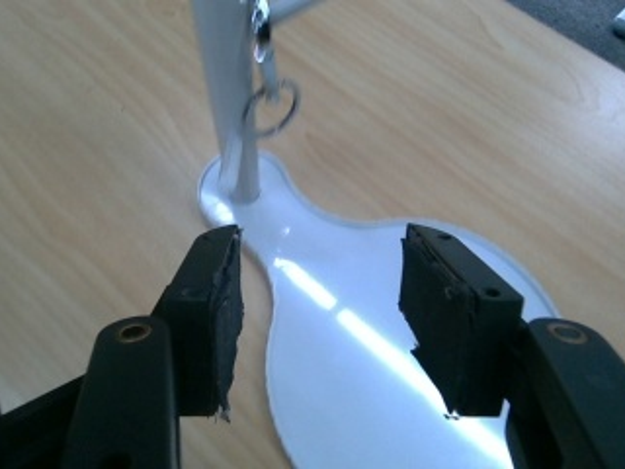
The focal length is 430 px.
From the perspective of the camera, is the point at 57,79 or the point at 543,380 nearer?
the point at 543,380

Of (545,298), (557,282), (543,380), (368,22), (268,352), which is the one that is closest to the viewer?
(543,380)

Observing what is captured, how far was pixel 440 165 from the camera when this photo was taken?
29.5 centimetres

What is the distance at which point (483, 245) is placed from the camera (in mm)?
261

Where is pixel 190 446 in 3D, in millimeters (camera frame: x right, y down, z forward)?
(-65, 112, 220)

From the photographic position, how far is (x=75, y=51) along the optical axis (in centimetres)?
31.0

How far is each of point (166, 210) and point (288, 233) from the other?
8.1 centimetres

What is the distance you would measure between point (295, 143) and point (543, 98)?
0.187m

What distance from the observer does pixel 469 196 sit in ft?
0.942

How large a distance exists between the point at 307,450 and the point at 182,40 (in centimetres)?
29.7

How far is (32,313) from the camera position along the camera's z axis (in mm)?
239

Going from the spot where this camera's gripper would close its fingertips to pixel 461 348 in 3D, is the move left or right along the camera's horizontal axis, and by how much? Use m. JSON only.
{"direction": "right", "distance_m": 0.024}

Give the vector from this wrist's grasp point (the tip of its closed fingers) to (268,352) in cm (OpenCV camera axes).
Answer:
(-2.6, 5.7, 11.6)

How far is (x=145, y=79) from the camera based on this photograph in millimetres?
305

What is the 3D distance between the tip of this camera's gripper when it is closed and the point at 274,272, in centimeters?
13.6

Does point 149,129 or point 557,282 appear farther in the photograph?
point 149,129

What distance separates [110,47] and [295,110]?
15.3 centimetres

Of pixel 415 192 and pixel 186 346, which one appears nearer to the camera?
pixel 186 346

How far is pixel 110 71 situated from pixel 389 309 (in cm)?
26.1

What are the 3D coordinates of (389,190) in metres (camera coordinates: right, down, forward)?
(0.051, -0.029, 0.285)

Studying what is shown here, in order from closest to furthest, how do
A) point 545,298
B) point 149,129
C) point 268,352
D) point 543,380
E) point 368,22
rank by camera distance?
point 543,380, point 268,352, point 545,298, point 149,129, point 368,22

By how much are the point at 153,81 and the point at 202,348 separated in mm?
285

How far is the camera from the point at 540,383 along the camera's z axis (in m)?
0.064

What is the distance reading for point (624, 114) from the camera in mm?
321

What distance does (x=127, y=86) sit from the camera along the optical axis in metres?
0.302

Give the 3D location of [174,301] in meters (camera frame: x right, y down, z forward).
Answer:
(-0.023, 0.011, 0.071)

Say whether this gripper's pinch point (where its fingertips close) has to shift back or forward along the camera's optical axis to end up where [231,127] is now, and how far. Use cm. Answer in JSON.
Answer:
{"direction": "forward", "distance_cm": 7.7}
